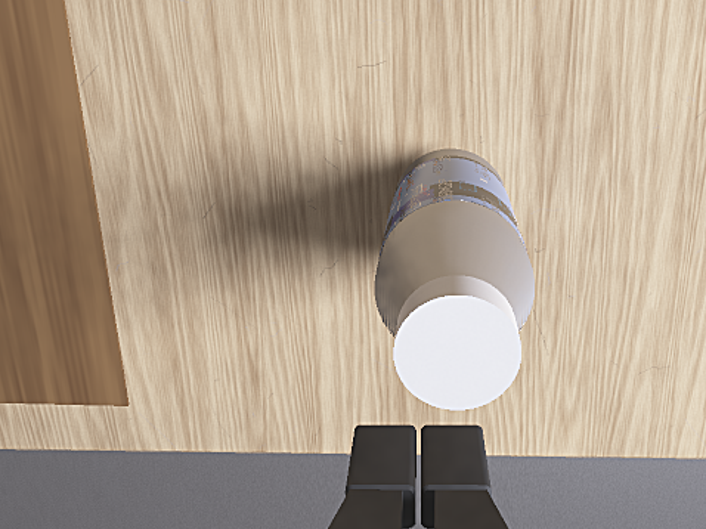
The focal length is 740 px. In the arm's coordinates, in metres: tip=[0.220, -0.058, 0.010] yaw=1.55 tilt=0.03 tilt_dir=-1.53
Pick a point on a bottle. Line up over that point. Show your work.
Bottle: at (454, 281)
Spot straight below the gripper: (423, 338)
Gap right in the picture ≈ 0.008 m
Gap up in the picture ≈ 0.011 m
Picture right, in the arm's axes = (cos(yaw), sin(yaw)) = (cos(1.55), sin(1.55)) = (0.021, 1.000)
Picture up, in the arm's axes = (-sin(yaw), cos(yaw)) = (-1.000, 0.021)
Move = gap right × picture right + gap up × picture up = 0.008 × (0.021, 1.000) + 0.011 × (-1.000, 0.021) = (-0.011, 0.008) m
Target = tip + move = (0.220, -0.058) + (-0.011, 0.008) = (0.209, -0.050) m
Length of the move = √((-0.011)² + 0.008²) = 0.014 m
Lined up to begin with (within 0.02 m)? 0.014 < 0.02, so yes
